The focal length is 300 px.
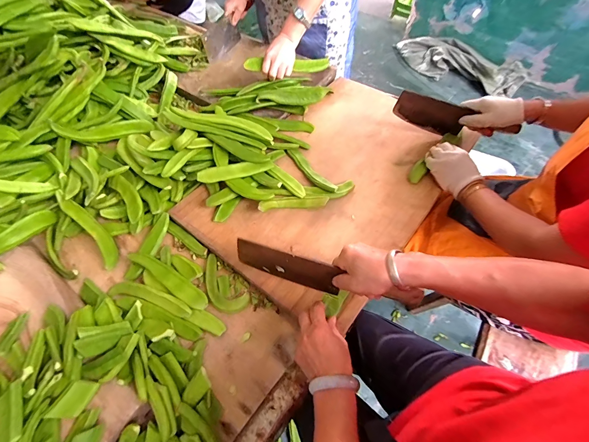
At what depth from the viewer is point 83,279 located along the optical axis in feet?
1.875

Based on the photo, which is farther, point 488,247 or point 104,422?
point 488,247

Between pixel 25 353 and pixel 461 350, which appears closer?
pixel 25 353

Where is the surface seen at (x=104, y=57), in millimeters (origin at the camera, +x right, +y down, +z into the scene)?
(-506, -437, 793)

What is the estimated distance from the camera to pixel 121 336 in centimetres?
45.9

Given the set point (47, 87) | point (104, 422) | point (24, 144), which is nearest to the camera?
point (104, 422)

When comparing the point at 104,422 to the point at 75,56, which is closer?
the point at 104,422

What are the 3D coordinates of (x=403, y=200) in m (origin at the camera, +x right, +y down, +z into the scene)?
(0.232, -0.045, 0.633)

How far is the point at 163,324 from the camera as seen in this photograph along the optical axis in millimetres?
494

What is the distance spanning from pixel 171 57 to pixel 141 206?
59.8cm

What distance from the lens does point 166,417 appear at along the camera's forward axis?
0.409 metres

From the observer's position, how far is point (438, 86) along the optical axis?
2.055 metres

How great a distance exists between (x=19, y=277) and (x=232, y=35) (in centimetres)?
90.6

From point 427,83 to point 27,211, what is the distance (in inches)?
90.09

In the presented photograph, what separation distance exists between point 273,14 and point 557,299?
41.05 inches

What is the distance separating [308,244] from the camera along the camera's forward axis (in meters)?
0.572

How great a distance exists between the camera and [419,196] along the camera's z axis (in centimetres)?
63.4

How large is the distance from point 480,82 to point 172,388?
8.080 feet

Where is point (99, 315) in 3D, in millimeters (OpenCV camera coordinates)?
(-322, 156, 492)

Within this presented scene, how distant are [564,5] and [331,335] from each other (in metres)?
2.416

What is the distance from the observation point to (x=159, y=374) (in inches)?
17.31

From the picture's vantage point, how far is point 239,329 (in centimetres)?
50.9

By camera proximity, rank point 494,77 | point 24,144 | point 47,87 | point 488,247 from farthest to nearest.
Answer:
point 494,77
point 47,87
point 24,144
point 488,247
